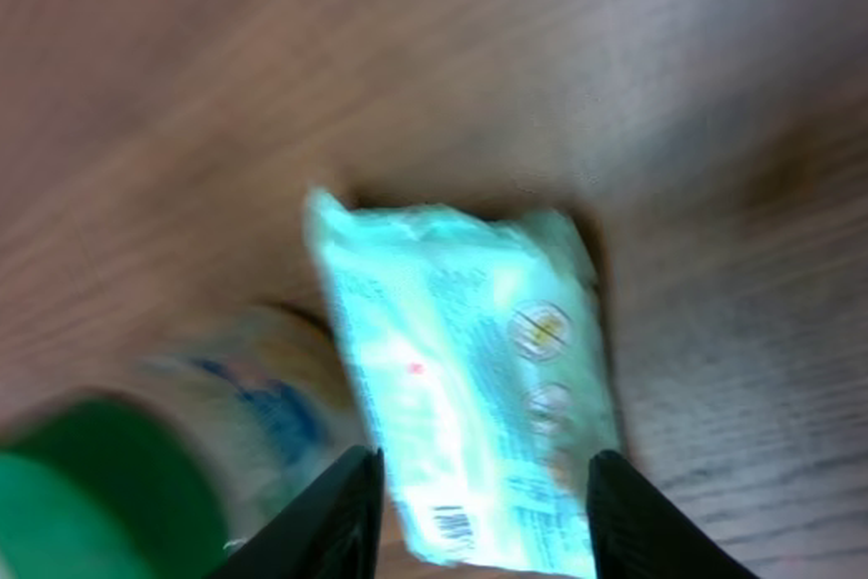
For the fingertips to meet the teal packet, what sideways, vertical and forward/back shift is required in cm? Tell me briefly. 0.6 centimeters left, 1.3 centimeters up and 4.1 centimeters forward in the gripper frame.
